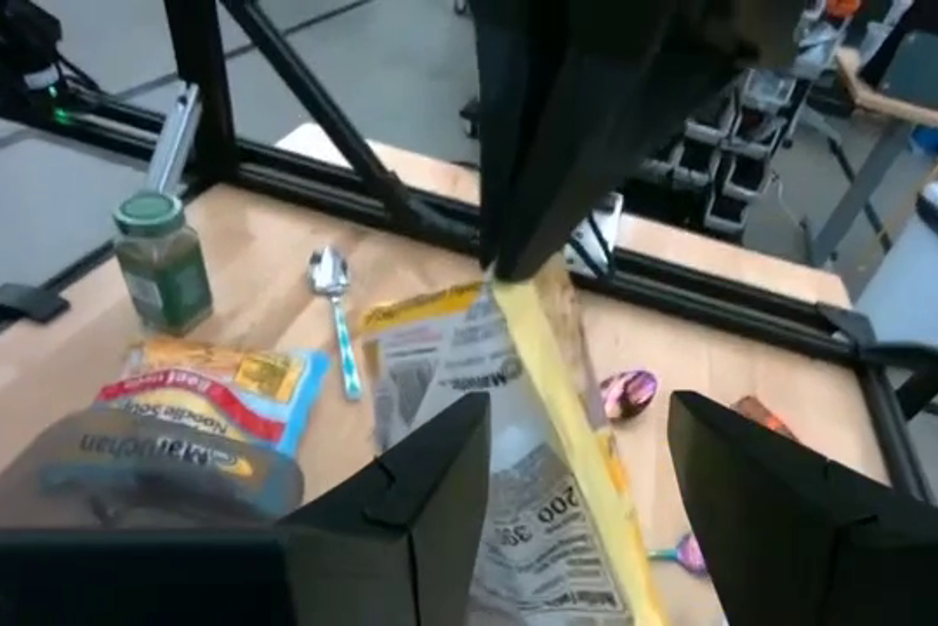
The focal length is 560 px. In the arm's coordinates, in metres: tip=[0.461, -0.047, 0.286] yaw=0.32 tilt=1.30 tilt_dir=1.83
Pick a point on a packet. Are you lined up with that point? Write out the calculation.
Packet: pixel (233, 392)
Going straight down, the gripper lands at: (505, 599)
Error right in the image: about -0.166 m
Error up in the image: about 0.201 m
Image right, in the arm's axes = (cos(yaw), sin(yaw)) = (cos(0.32), sin(0.32)) = (0.949, 0.315)
Image up, in the arm's axes = (-sin(yaw), cos(yaw)) = (-0.315, 0.949)
Move = error right * image right + error up * image up = -0.166 * (0.949, 0.315) + 0.201 * (-0.315, 0.949) = (-0.221, 0.138) m
New position = tip + move = (0.461, -0.047) + (-0.221, 0.138) = (0.240, 0.091) m
Distance to move = sqrt((-0.221)^2 + 0.138^2) = 0.261 m
Lined up (within 0.02 m)? 0.261 >= 0.02, so no
